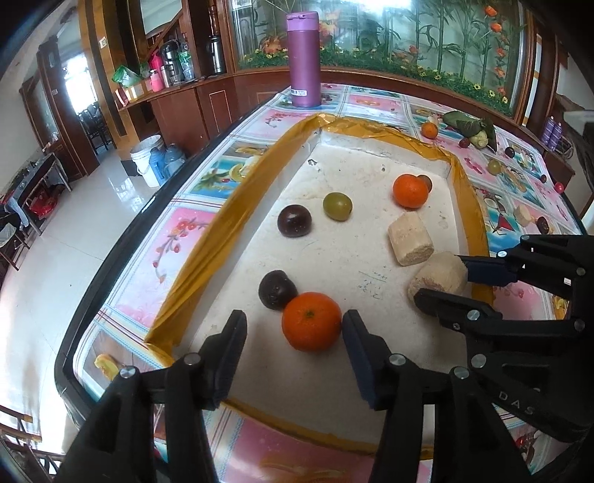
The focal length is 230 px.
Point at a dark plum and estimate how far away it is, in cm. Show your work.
Location: (277, 290)
Edge pixels: (262, 303), (288, 278)
Apparent span = √((288 − 262)² + (303 − 278)²) = 36 px
Physical span ≈ 2.3 cm
Depth = focal length × physical span / apparent span = 230 × 2.3 / 36 = 14.7 cm
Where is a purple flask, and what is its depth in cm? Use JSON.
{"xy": [303, 60], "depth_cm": 31.5}
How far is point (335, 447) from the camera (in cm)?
6.5
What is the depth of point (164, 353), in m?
0.09
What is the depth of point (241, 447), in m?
0.10
